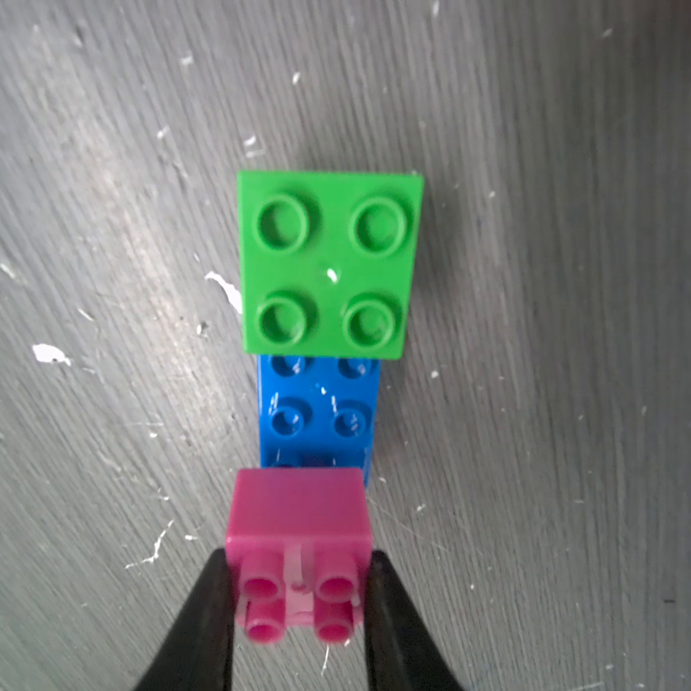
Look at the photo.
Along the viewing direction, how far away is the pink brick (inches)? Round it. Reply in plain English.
3 inches from the camera.
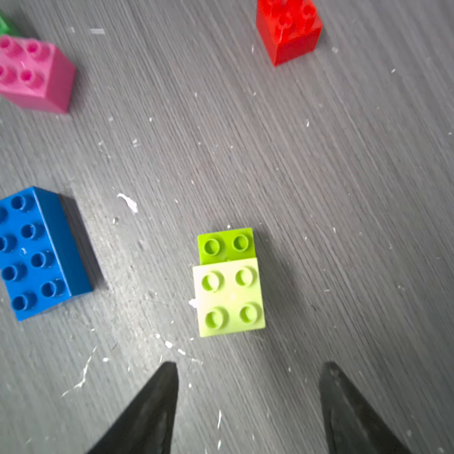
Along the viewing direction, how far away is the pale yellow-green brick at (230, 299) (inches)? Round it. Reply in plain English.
5 inches from the camera.
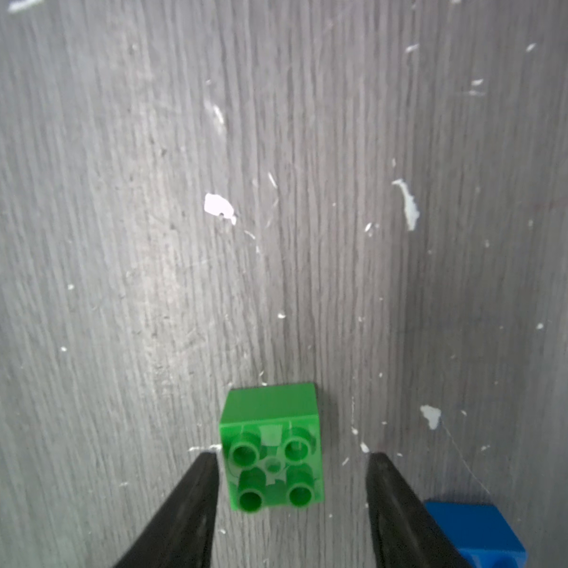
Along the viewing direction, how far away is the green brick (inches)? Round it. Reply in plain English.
4 inches from the camera.
